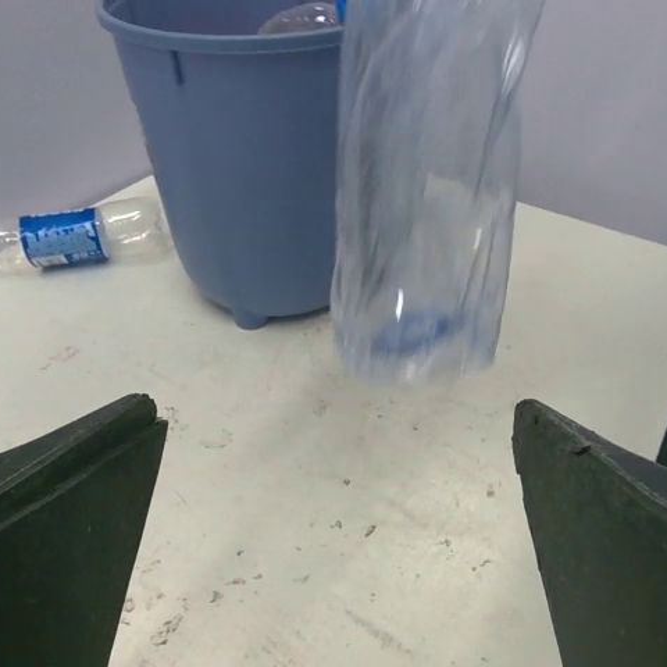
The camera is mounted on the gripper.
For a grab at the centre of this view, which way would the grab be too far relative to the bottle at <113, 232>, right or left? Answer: Right
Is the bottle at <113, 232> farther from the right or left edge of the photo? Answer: Right
